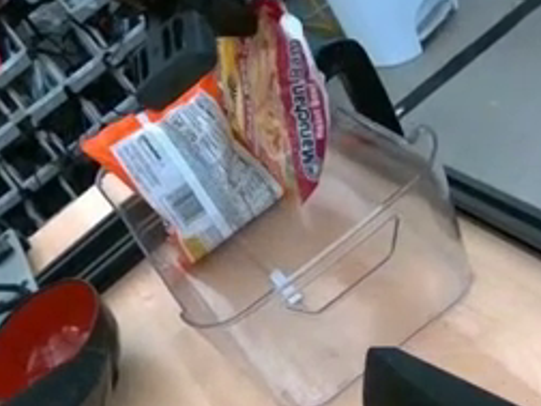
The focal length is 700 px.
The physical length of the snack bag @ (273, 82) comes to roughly 113 millimetres.
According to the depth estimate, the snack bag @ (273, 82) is 453 millimetres from the camera.
